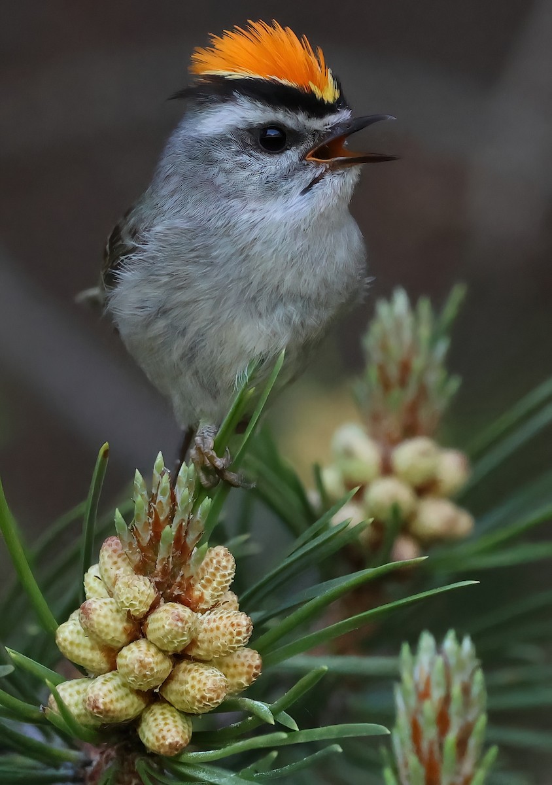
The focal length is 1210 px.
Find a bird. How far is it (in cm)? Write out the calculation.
Position in the image: (241, 231)
Opposite edges: (184, 451), (292, 30)
Apparent span = √((292 - 184)² + (451 - 30)²) = 435 px
Actual span ≈ 7.0 cm
Depth = focal length · actual span / apparent span = 1210 · 7.0 / 435 = 19.5 cm
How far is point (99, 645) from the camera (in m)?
0.130
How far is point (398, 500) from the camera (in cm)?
16.4
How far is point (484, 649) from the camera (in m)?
0.170
